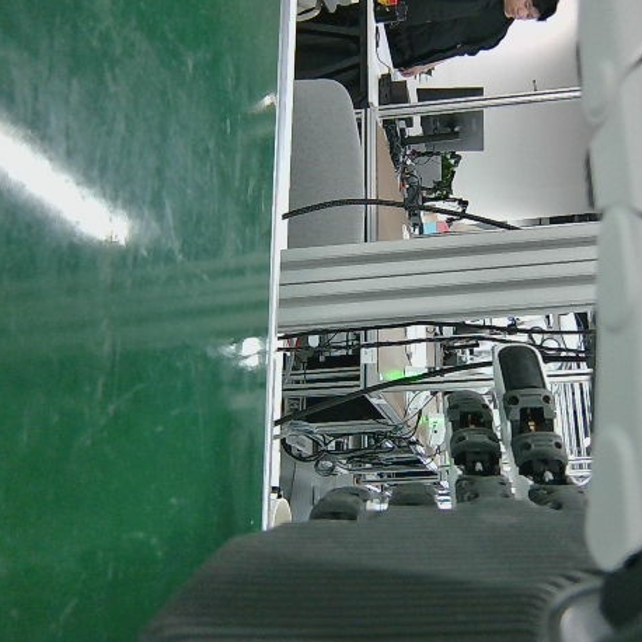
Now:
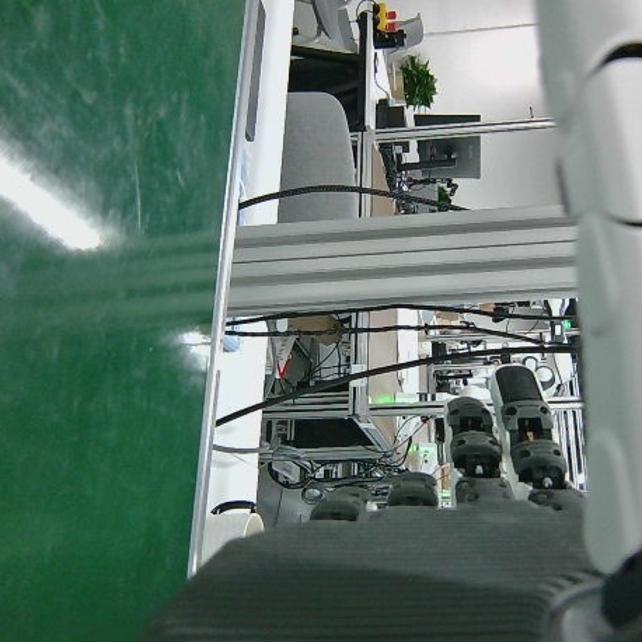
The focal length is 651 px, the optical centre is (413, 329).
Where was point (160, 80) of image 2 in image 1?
[226, 168]
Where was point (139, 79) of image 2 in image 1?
[213, 174]
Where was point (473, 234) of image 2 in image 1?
[490, 255]
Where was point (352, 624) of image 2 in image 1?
on the gripper
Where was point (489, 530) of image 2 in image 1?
on the gripper
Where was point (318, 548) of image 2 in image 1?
on the gripper
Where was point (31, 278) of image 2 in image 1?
[156, 375]
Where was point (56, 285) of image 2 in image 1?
[171, 374]
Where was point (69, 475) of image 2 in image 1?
[184, 524]
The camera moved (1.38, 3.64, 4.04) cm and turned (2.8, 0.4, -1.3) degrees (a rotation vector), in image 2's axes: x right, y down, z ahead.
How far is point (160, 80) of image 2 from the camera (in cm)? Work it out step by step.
Same point in image 1: (226, 168)
Lens distortion: small
Corrected for the turn = (226, 168) rotated by (-2.8, -0.4, 1.3) degrees = (226, 197)
Parallax in y = 197 - 80 = 117 px
Pixels from centre = 197 - 329 = -132 px
Depth = (focal length * move down - pixels from centre * move ahead) / parallax = (651 * 3.64 - (-132) * 4.04) / 117 = (2369.64 - (-533.28)) / 117 = 2902.92 / 117 = 24.8 cm
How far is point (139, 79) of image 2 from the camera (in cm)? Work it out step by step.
Same point in image 1: (213, 174)
Lens distortion: small
Corrected for the turn = (213, 174) rotated by (-2.8, -0.4, 1.3) degrees = (213, 202)
Parallax in y = 202 - 79 = 123 px
Pixels from centre = 202 - 329 = -127 px
Depth = (focal length * move down - pixels from centre * move ahead) / parallax = (651 * 3.64 - (-127) * 4.04) / 123 = (2369.64 - (-513.08)) / 123 = 2882.72 / 123 = 23.4 cm
